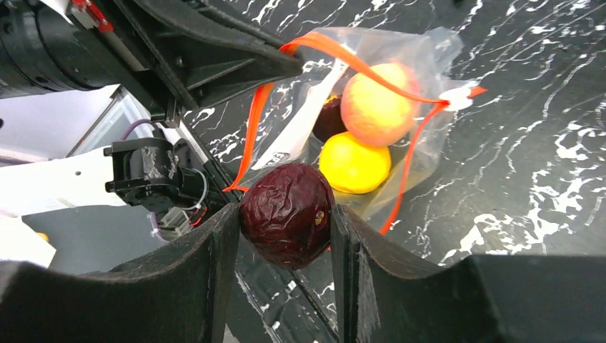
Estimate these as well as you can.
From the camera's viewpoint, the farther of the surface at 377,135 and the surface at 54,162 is the surface at 54,162.
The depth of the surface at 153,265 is three inches.
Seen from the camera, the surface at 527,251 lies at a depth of twelve inches.
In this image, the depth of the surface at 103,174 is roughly fourteen inches.
